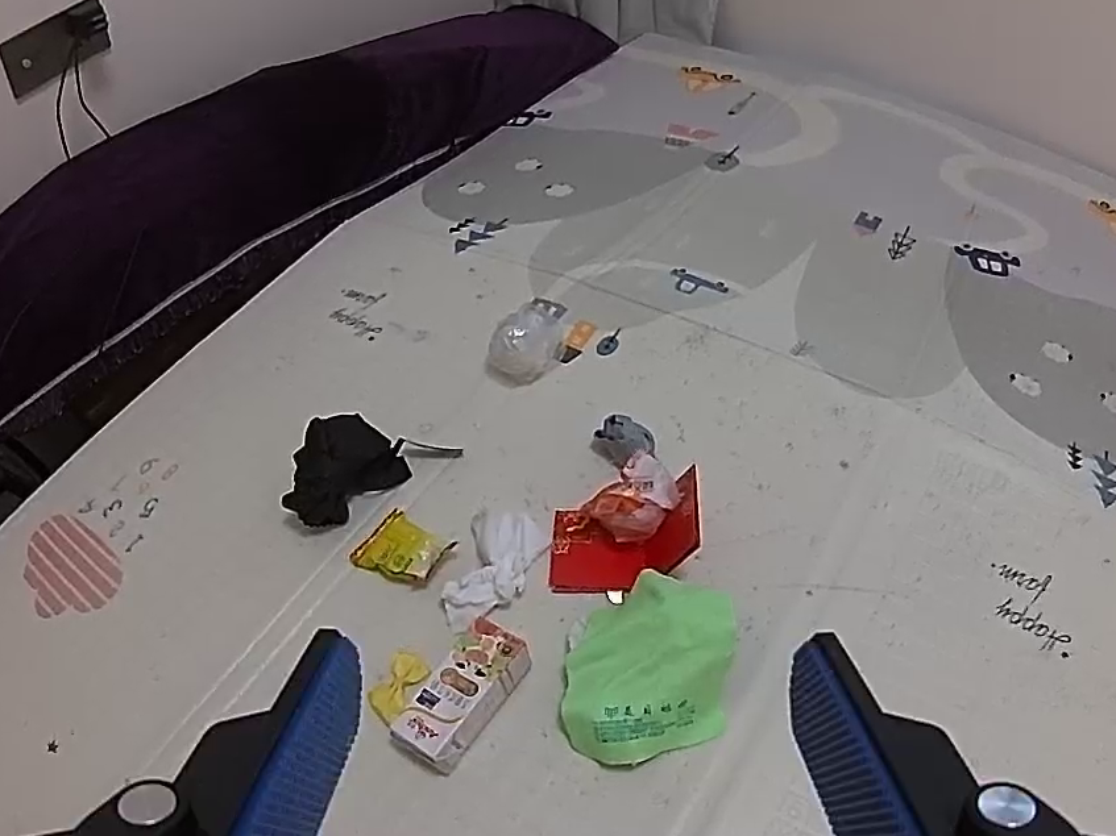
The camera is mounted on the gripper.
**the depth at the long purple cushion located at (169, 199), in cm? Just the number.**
90.7

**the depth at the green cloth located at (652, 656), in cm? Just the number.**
59.6

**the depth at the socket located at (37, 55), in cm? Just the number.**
83.9

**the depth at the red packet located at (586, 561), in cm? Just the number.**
70.7

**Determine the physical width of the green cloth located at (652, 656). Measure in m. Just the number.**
0.124

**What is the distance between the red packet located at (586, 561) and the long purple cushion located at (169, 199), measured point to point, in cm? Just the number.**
70.0

